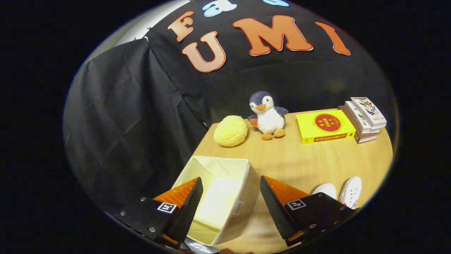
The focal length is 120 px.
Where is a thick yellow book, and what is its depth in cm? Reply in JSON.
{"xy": [326, 125], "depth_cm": 36.5}
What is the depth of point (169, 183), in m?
0.874
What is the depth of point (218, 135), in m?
0.543
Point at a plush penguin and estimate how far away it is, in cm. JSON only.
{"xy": [270, 115], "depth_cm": 47.5}
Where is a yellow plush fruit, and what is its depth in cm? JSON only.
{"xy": [230, 131], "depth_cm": 51.8}
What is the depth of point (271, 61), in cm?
50.0
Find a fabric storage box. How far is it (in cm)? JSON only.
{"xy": [230, 183], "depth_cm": 39.5}
